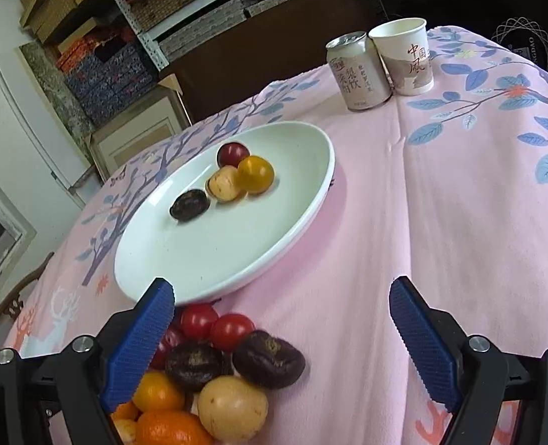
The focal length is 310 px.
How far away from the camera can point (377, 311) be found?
17.3cm

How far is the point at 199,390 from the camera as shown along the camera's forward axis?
0.165 m

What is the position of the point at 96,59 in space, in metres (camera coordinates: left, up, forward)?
(0.910, 0.800, 1.206)

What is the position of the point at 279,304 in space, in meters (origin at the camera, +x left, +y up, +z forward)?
(-0.004, -0.059, 0.216)

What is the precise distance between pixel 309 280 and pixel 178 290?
0.122 m

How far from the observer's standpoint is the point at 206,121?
630 millimetres

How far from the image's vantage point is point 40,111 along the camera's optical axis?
3.788 ft

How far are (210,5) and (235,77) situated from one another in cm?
34.3

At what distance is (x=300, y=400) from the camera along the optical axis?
156 mm

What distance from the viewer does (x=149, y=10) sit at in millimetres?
954

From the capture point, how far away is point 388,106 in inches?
13.17

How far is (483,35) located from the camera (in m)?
0.732

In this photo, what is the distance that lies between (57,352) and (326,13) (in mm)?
1174

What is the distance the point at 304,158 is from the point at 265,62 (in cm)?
91.6

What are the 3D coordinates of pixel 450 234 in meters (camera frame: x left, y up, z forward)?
(-0.114, -0.010, 0.178)

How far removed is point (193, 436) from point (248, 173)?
234 millimetres

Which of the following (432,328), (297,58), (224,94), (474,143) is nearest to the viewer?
(432,328)

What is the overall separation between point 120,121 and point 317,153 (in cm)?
130.4

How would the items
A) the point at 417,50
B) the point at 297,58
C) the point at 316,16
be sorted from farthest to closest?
the point at 297,58 > the point at 316,16 > the point at 417,50

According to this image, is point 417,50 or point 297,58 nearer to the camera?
point 417,50

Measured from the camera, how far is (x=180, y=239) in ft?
1.076

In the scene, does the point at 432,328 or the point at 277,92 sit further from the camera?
the point at 277,92
